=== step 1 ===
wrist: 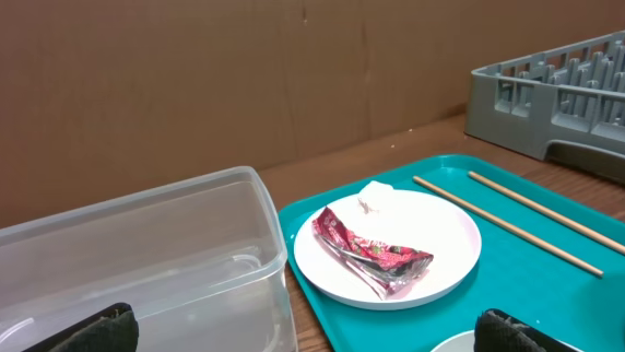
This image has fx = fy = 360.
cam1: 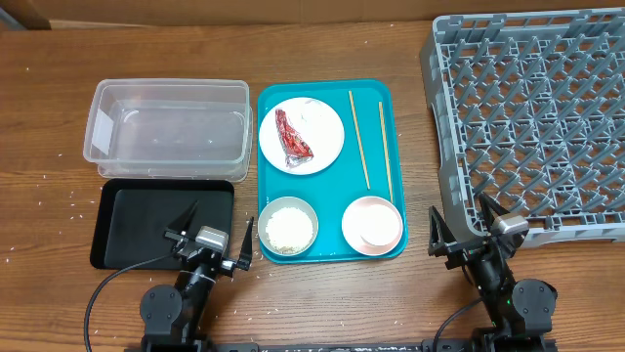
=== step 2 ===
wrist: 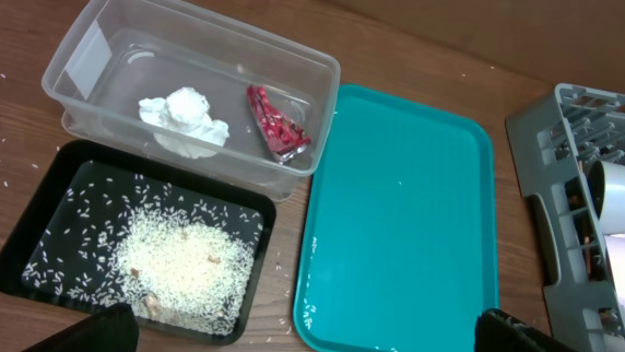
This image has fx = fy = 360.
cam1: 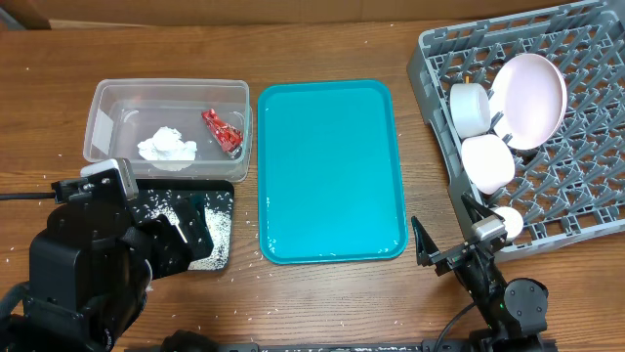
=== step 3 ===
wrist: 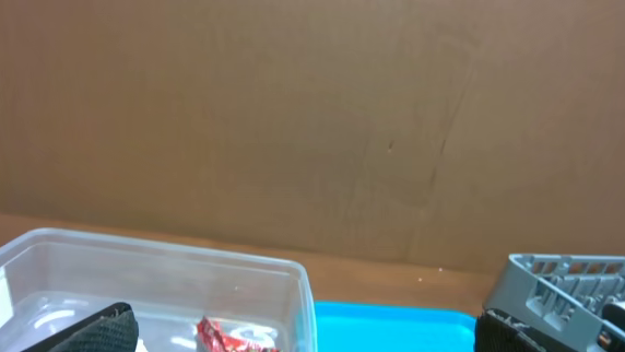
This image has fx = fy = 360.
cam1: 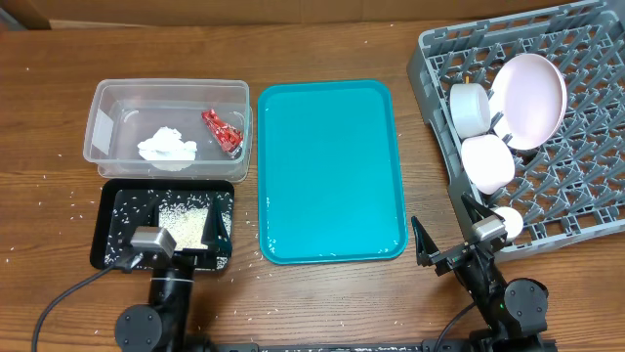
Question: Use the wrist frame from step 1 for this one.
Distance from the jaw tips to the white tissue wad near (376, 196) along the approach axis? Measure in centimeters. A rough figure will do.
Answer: The white tissue wad near (376, 196): 29 cm.

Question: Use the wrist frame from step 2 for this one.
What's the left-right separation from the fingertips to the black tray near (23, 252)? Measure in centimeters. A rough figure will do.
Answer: 32 cm to the left, more or less.

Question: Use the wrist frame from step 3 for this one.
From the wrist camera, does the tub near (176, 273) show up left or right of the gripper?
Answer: The tub near (176, 273)? left.

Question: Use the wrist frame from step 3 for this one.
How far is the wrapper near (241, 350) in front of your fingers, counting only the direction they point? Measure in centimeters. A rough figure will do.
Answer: About 20 cm.

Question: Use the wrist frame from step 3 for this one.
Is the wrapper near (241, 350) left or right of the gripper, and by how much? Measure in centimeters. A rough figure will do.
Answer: For the wrapper near (241, 350): 7 cm to the left.

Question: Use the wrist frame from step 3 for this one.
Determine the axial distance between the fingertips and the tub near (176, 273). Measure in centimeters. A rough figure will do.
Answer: Close to 27 cm.

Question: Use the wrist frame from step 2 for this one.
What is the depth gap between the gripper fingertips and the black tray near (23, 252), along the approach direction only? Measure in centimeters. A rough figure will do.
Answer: Estimated 25 cm.

